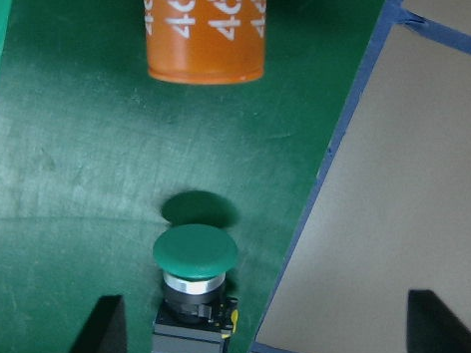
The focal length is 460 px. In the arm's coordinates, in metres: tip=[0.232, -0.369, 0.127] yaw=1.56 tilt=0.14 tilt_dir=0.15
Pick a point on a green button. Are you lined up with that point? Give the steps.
Green button: pixel (194, 250)
Going straight down, the gripper lands at: (250, 222)
Error right in the image ≈ -0.027 m
Error up in the image ≈ -0.006 m
Image right, in the arm's axes = (cos(yaw), sin(yaw)) = (cos(1.56), sin(1.56)) = (0.011, 1.000)
Image up, in the arm's axes = (-sin(yaw), cos(yaw)) = (-1.000, 0.011)
Move = error right × image right + error up × image up = -0.027 × (0.011, 1.000) + (-0.006) × (-1.000, 0.011) = (0.006, -0.027) m
Goal = tip + move = (0.232, -0.369) + (0.006, -0.027) = (0.238, -0.396) m
Length of the move = √(0.006² + (-0.027)²) = 0.028 m
Lined up (within 0.02 m)? 0.028 ≥ 0.02, so no
